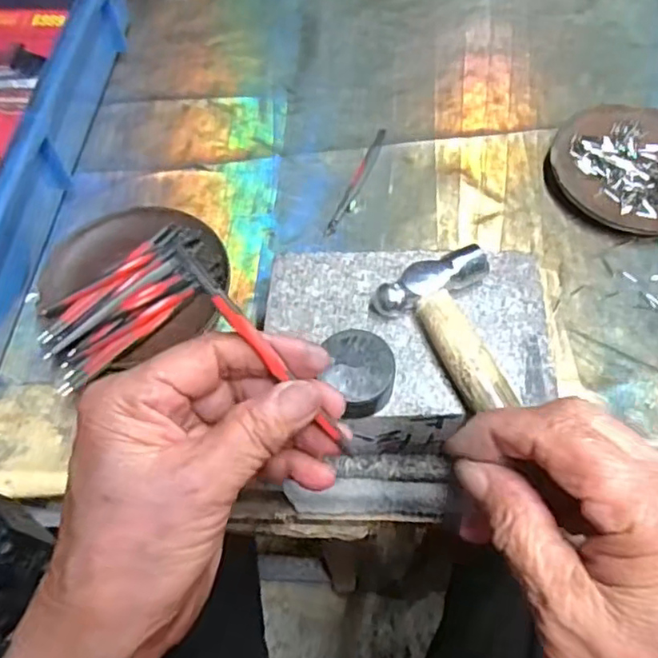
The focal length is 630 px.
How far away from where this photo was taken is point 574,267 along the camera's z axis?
1.335ft

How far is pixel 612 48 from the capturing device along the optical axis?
0.506 m

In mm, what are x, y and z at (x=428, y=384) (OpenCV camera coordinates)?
(49, 27, 309)

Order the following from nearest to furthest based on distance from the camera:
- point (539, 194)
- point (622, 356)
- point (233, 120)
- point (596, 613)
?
point (596, 613) → point (622, 356) → point (539, 194) → point (233, 120)

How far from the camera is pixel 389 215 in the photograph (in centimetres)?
43.3

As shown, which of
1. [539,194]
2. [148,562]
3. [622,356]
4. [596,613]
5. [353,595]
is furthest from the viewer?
[353,595]

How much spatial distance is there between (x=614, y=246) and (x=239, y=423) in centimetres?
30.4

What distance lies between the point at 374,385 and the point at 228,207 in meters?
0.207

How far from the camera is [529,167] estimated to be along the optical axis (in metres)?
0.434

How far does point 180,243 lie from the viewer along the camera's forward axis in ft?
1.322

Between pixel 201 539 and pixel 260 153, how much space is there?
1.039 ft

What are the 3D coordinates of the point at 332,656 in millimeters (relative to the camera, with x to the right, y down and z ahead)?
(6, 401, 802)

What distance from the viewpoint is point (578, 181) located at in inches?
16.88

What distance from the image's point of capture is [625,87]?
0.487 meters

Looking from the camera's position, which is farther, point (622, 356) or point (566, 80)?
point (566, 80)

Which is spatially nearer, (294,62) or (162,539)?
(162,539)

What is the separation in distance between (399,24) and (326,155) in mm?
160

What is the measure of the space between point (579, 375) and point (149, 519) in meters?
0.263

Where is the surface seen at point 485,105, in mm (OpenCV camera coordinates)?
(120, -171, 466)

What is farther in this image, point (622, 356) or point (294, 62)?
point (294, 62)

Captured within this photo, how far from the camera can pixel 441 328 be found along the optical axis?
30.5 centimetres

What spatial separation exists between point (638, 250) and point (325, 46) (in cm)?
29.8

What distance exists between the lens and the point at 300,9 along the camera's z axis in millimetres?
539
